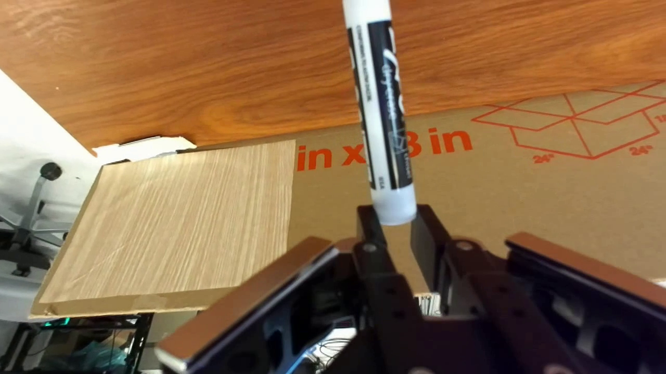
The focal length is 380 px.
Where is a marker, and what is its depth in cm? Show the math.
Location: (382, 106)
Edges: (359, 114), (403, 108)
Size in the image = √((403 - 359)² + (114 - 108)²) = 44 px
Actual size ≈ 1.7 cm
Distance = focal length · actual size / size in the image = 380 · 1.7 / 44 = 14.7 cm
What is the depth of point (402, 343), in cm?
8.0
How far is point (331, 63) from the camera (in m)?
0.315
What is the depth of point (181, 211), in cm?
35.8
